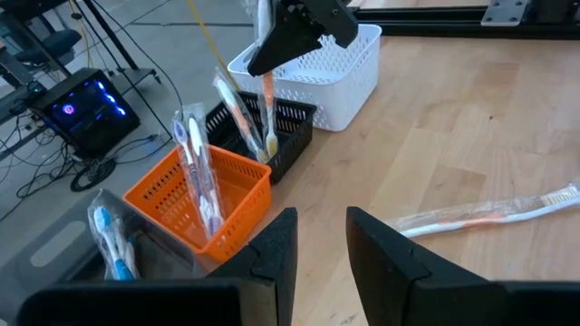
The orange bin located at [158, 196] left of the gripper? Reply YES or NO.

YES

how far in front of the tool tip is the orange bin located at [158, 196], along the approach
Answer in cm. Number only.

23.1

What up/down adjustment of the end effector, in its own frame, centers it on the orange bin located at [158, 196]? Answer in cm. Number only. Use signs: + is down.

10.4

